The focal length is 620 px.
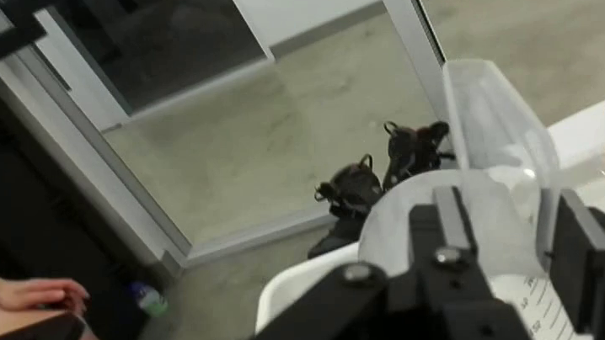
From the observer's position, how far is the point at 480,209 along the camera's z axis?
0.538 feet

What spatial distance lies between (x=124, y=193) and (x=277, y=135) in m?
0.67

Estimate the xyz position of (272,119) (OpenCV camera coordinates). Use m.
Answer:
(-0.127, -0.227, 2.784)

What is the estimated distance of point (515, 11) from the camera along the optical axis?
2645 millimetres

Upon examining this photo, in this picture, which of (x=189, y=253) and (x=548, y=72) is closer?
(x=548, y=72)

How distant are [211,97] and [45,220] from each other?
46.61 inches

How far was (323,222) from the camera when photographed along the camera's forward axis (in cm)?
208.3

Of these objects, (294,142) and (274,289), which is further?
(294,142)

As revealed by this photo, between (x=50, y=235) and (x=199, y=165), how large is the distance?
2.732ft

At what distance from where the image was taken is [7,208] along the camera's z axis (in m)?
2.08

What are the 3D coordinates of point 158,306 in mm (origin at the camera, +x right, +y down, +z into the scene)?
(-488, 474, 2234)

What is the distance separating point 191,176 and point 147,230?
45.4cm

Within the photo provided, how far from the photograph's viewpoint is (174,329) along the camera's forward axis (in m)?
2.14

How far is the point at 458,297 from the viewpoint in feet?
0.37

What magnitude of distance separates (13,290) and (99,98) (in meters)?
1.87

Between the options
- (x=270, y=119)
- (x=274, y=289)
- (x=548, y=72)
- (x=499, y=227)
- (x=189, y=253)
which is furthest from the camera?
(x=270, y=119)

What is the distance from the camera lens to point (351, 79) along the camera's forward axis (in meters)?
2.44

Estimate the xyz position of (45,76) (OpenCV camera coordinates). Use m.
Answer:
(-0.916, -0.342, 2.385)

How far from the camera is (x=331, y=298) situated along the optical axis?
0.11m

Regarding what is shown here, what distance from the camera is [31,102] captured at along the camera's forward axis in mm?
2284

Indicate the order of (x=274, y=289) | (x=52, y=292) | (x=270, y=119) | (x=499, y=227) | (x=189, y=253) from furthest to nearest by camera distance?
1. (x=270, y=119)
2. (x=189, y=253)
3. (x=52, y=292)
4. (x=274, y=289)
5. (x=499, y=227)

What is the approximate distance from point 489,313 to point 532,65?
2.33 meters
